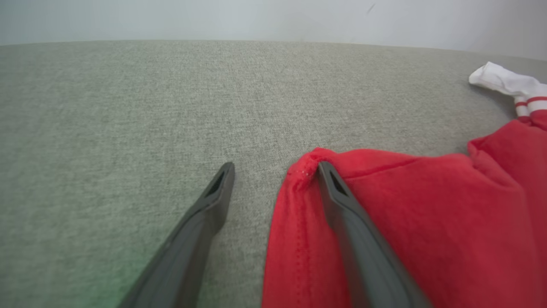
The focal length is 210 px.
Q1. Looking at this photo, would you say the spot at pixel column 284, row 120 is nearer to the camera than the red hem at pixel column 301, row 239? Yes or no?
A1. No

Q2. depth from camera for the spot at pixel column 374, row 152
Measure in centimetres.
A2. Approx. 11.1 cm

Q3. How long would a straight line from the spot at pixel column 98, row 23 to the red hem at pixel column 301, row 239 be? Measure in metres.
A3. Approx. 0.382 m

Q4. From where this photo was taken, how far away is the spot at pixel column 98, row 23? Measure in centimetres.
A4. Approx. 27.7 cm

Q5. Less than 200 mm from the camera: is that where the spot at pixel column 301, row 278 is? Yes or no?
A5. Yes

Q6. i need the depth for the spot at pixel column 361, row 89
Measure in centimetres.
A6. Approx. 15.9 cm

